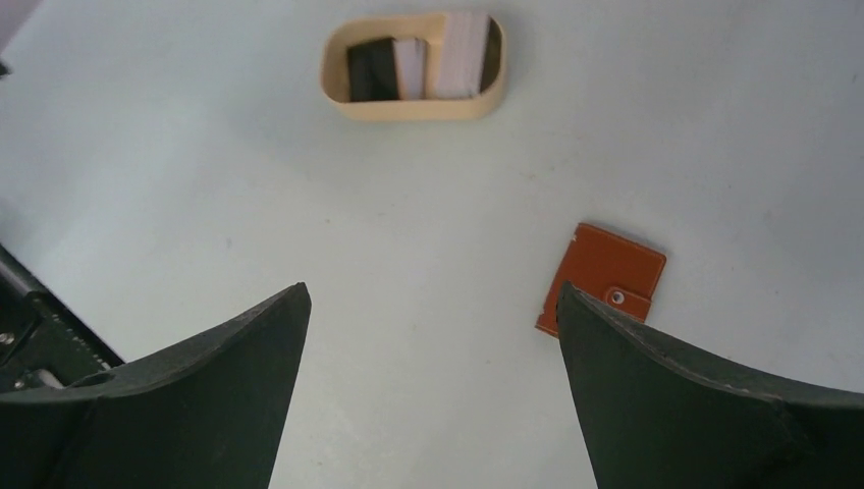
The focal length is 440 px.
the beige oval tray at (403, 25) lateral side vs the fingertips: Left.
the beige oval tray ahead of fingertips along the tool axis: 39 centimetres.
